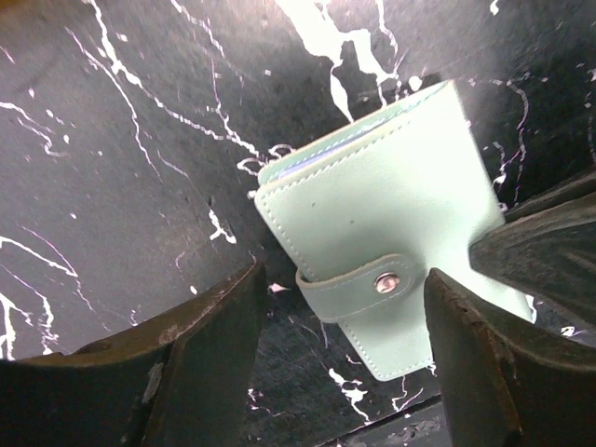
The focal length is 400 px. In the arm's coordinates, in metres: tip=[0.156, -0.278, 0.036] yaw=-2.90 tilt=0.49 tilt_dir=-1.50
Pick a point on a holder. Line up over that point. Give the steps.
Holder: pixel (379, 214)
Going straight down, the gripper lands at: (342, 275)
Error right in the picture ≈ 0.014 m
Error up in the picture ≈ 0.023 m
Picture right, in the arm's axes = (cos(yaw), sin(yaw)) = (cos(-2.90), sin(-2.90)) = (-0.971, -0.239)
Picture up, in the arm's axes = (-sin(yaw), cos(yaw)) = (0.239, -0.971)
Move = error right × picture right + error up × picture up = 0.014 × (-0.971, -0.239) + 0.023 × (0.239, -0.971) = (-0.008, -0.026) m
Goal = tip + move = (0.156, -0.278) + (-0.008, -0.026) = (0.148, -0.304) m
Distance to move = √((-0.008)² + (-0.026)²) = 0.027 m
Lined up already (within 0.02 m)? 0.027 ≥ 0.02, so no
